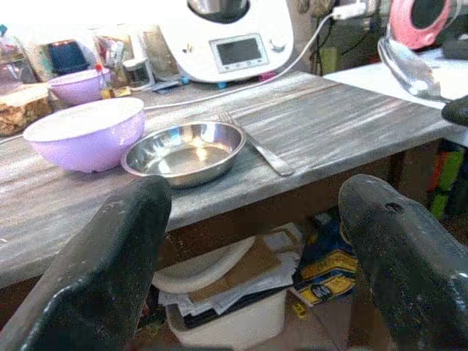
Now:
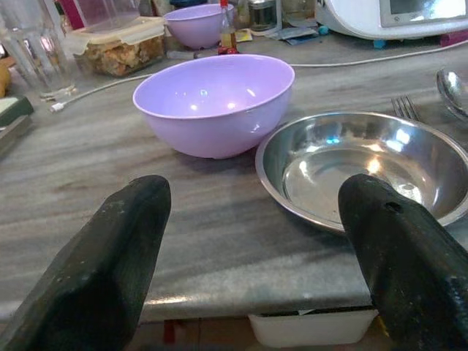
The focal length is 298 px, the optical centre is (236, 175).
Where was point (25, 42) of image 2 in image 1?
out of view
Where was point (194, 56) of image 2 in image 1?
hidden
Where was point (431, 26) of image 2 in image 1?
[250, 71]
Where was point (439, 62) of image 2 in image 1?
[258, 91]
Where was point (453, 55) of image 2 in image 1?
[266, 87]
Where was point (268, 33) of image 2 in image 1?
[144, 87]
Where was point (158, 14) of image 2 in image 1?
[41, 81]
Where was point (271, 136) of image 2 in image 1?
[132, 146]
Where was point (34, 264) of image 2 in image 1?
out of view
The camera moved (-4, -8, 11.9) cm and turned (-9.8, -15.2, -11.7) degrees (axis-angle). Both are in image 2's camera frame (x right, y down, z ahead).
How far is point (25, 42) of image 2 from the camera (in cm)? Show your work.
Match in image 1: out of view, so can't triangulate
Depth ≈ 41.0 cm
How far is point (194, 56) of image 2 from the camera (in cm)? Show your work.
Match in image 1: hidden, so can't triangulate
Depth ≈ 51.3 cm
